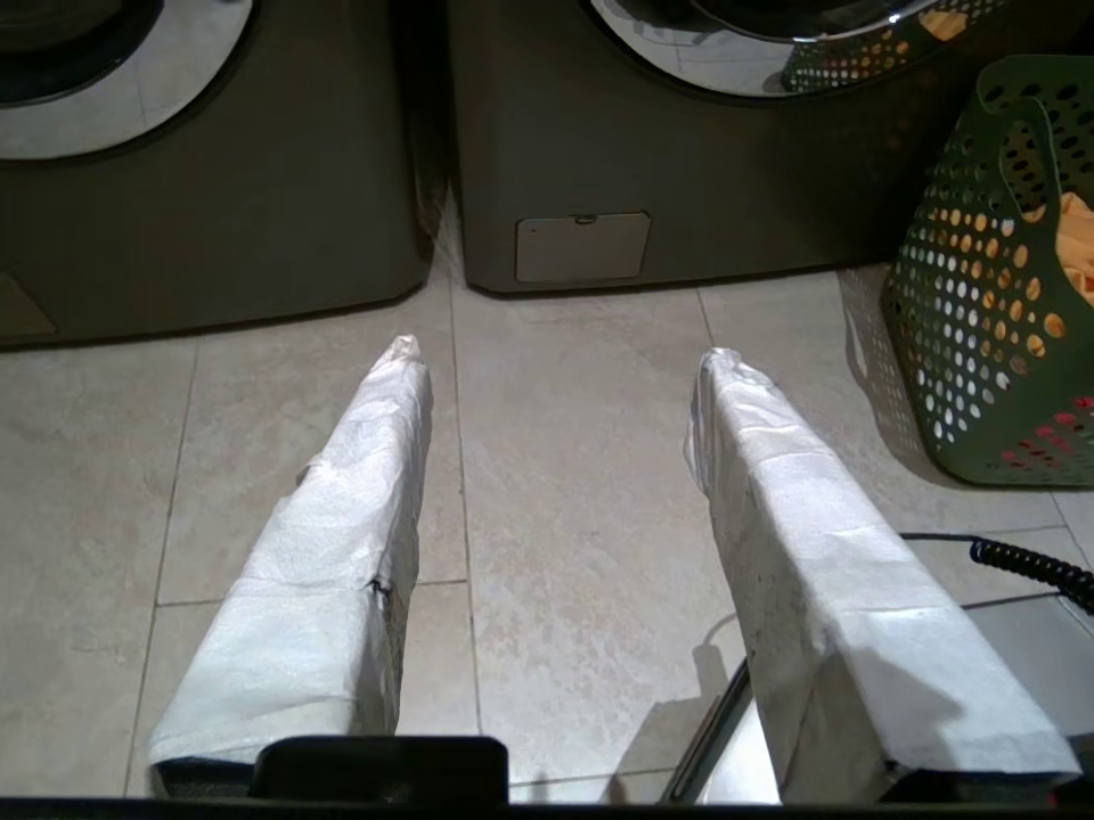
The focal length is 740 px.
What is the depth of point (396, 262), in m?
0.928
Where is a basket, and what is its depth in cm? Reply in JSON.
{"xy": [1054, 400], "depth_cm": 65.8}
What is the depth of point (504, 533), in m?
0.820
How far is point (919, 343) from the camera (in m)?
0.860
